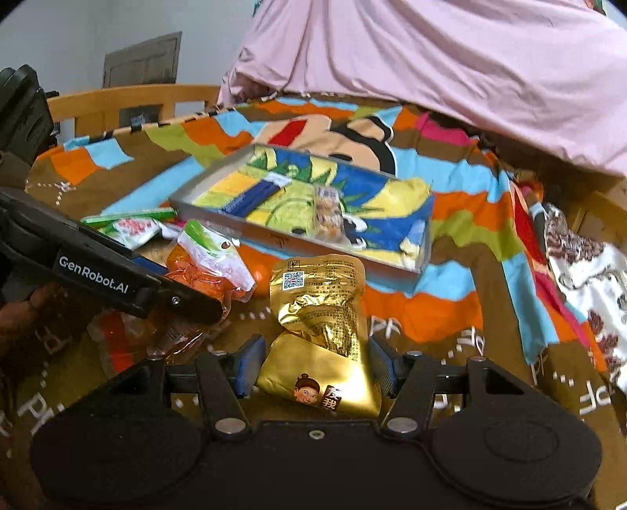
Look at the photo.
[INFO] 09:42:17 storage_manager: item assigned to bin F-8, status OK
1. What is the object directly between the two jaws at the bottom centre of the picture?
It is a shiny, crinkled gold pouch.
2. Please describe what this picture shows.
The picture shows a black gripper in front of several packets and a shallow tray resting on a brightly patterned cloth, with pink fabric hanging behind.
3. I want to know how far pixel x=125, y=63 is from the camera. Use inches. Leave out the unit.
48.2
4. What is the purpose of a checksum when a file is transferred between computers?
A checksum helps to verify that the file was not altered or corrupted during the transfer.
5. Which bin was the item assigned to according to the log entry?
The item was assigned to bin F-8.
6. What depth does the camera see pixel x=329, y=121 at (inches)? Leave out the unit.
22.6
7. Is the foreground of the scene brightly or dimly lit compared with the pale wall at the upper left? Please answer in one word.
Dimly
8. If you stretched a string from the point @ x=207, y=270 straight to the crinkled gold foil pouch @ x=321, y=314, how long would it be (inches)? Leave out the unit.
3.7
